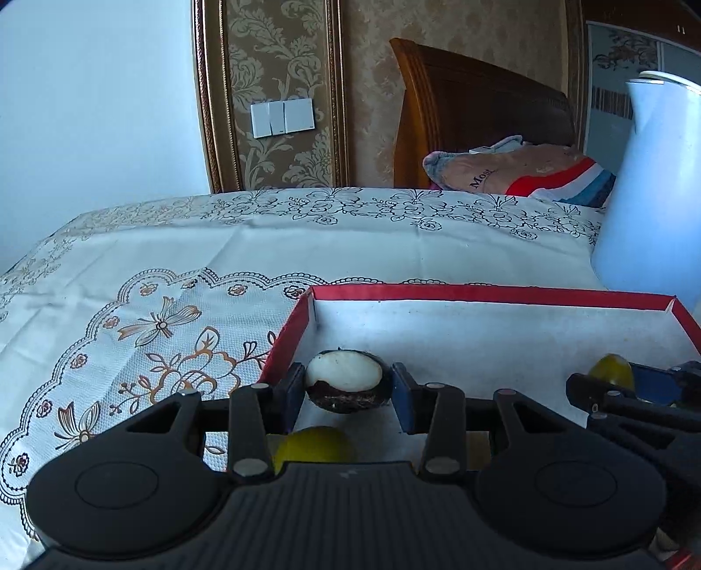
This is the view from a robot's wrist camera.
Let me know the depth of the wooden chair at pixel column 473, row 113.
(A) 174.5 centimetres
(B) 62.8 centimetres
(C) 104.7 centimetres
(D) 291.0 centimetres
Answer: (C)
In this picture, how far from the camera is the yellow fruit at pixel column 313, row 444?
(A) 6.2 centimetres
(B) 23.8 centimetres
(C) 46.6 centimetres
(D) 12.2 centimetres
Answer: (D)
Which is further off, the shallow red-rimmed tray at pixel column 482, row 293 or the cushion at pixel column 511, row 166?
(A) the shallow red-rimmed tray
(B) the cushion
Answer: (B)
